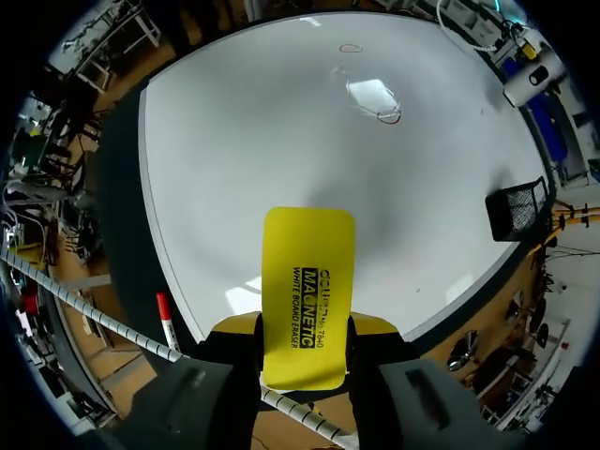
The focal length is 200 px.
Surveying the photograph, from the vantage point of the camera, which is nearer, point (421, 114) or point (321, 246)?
point (321, 246)

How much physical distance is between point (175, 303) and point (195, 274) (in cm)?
6.0

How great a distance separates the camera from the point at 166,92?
0.215 metres

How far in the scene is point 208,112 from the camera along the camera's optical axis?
0.689 ft

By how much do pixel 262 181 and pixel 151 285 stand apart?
21.2 centimetres

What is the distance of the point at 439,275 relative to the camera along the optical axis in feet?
0.654

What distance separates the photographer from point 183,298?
0.200 metres

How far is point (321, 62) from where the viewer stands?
8.36 inches

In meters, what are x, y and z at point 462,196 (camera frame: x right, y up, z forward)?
(0.214, 0.045, 0.203)

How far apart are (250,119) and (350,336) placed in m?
0.240

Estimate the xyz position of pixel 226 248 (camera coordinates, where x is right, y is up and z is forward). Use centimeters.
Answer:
(-8.5, -2.1, 20.2)

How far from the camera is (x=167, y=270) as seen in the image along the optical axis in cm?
20.1

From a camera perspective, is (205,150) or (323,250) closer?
(323,250)

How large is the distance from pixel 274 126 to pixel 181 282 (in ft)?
0.716

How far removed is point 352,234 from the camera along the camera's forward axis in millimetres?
97

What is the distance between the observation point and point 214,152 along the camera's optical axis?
8.14 inches

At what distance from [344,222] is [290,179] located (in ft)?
0.403

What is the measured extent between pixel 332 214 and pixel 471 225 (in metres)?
0.239

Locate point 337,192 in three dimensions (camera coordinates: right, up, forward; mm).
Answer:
(34, 39, 203)

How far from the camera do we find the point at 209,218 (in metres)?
0.203

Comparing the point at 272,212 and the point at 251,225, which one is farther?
the point at 251,225
